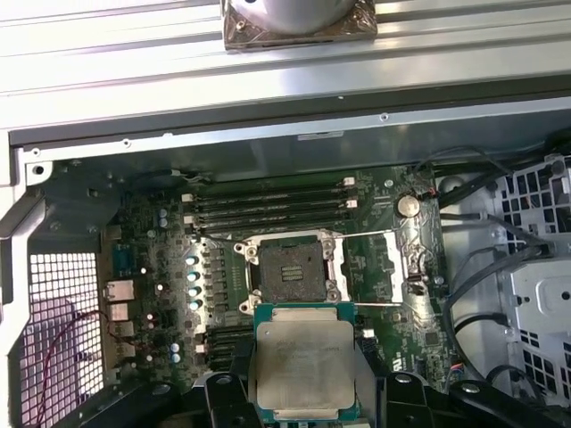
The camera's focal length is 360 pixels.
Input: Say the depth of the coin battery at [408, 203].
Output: 0.326 m
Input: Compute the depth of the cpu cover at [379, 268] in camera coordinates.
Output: 0.327 m
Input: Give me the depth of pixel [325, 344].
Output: 0.158 m
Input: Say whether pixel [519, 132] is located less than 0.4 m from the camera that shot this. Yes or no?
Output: yes
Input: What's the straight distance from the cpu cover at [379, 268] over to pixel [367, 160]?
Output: 0.099 m
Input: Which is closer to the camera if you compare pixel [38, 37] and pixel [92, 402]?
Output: pixel [92, 402]
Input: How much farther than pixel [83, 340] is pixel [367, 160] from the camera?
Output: 0.046 m
